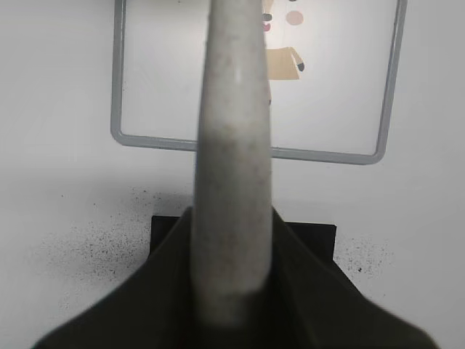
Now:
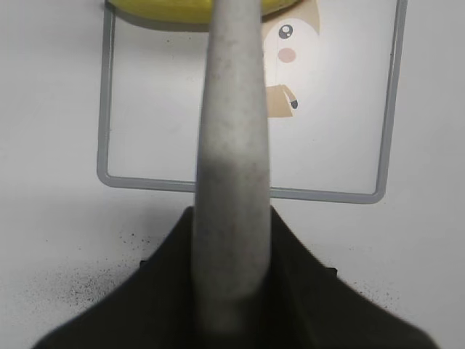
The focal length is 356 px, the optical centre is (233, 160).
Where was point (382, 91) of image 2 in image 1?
[385, 55]
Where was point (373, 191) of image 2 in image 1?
[373, 152]
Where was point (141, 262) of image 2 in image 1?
[152, 216]
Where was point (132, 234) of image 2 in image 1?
[144, 190]
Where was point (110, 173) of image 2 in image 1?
[123, 131]
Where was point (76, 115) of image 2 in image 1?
[89, 74]
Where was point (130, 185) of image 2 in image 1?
[142, 144]
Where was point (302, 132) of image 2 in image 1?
[307, 95]
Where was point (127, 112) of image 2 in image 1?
[139, 72]
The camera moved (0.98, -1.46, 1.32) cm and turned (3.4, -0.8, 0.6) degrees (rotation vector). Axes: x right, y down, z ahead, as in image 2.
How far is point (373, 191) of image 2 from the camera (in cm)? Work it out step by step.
In image 1: (373, 152)
Lens distortion: small
Without the rotation = (373, 152) rotated by (-3.4, 0.8, -0.6) degrees = (379, 172)
Disparity in y = 172 − 191 = -19 px
Pixels from centre = 172 − 160 = 12 px
Depth = (focal length × move down − pixels from centre × move ahead) / disparity = (356 × (-1.46) − 12 × 1.32) / (-19) = (-519.76 − 15.84) / (-19) = -535.6 / (-19) = 28.2 cm
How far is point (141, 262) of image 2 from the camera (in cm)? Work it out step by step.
In image 1: (152, 216)
Lens distortion: small
Without the rotation = (152, 216) rotated by (-3.4, 0.8, -0.6) degrees = (157, 239)
Disparity in y = 239 − 262 = -23 px
Pixels from centre = 239 − 160 = 79 px
Depth = (focal length × move down − pixels from centre × move ahead) / disparity = (356 × (-1.46) − 79 × 1.32) / (-23) = (-519.76 − 104.28) / (-23) = -624.04 / (-23) = 27.1 cm
